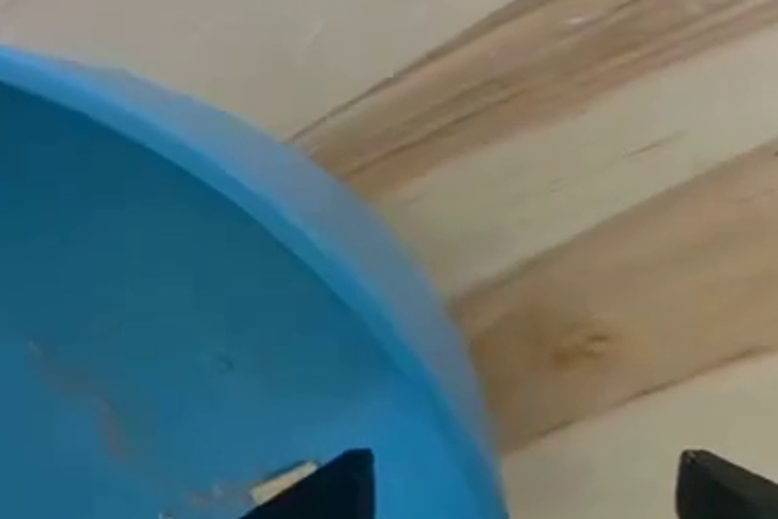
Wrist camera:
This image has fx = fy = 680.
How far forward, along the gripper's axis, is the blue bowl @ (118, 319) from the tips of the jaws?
0.048 meters
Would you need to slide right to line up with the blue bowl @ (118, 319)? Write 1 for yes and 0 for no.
0
